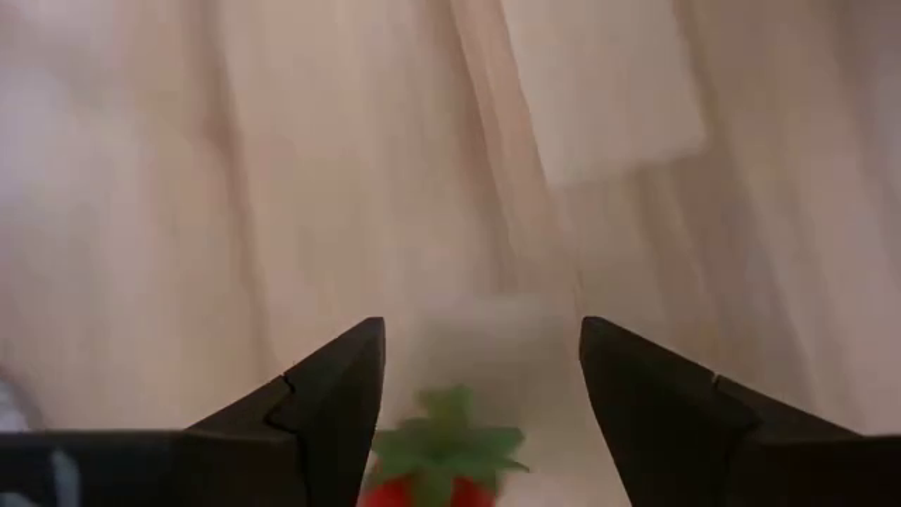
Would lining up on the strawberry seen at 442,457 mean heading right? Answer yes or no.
no
